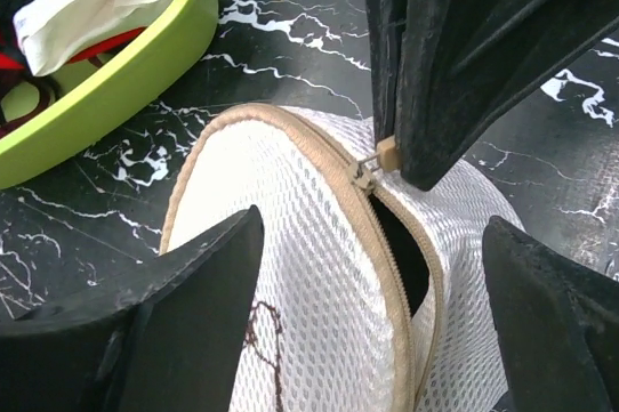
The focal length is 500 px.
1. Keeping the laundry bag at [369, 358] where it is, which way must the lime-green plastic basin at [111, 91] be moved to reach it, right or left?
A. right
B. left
A.
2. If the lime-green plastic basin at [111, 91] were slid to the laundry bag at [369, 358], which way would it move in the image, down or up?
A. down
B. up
A.
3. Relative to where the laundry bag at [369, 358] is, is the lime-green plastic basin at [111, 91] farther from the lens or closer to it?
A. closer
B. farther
B.
